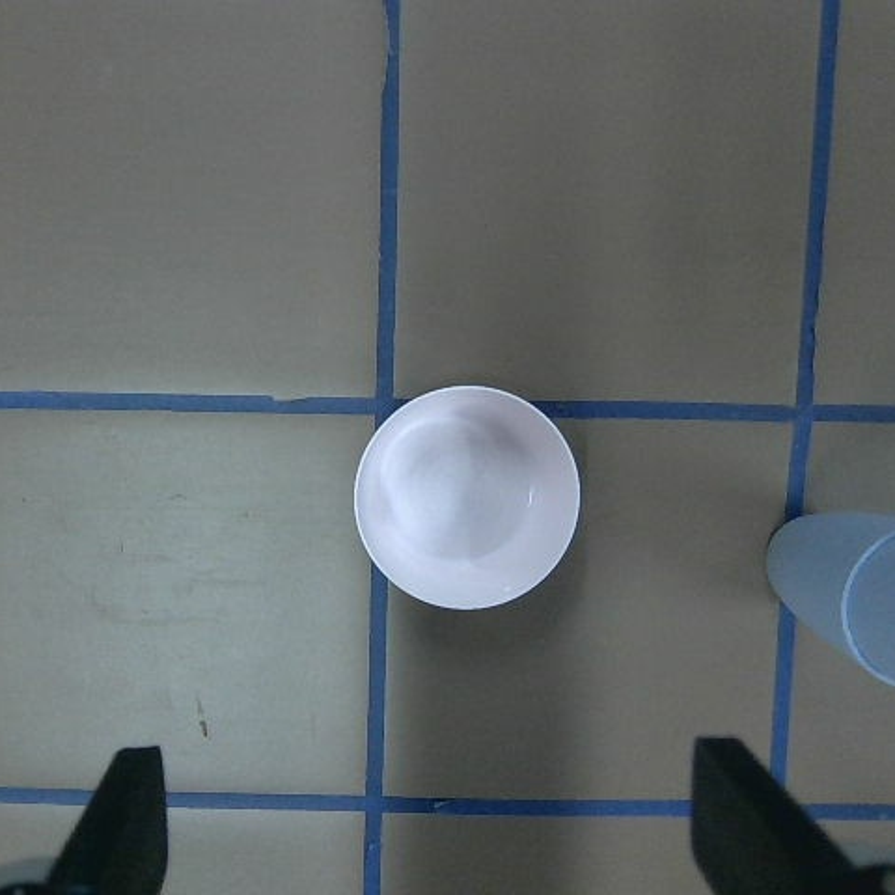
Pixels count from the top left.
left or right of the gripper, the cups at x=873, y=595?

right

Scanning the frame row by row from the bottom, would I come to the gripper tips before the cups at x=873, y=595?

yes

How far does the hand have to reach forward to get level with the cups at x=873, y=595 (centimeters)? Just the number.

22.1

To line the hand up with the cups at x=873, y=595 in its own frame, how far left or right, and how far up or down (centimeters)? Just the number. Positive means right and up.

[21.5, -3.2]

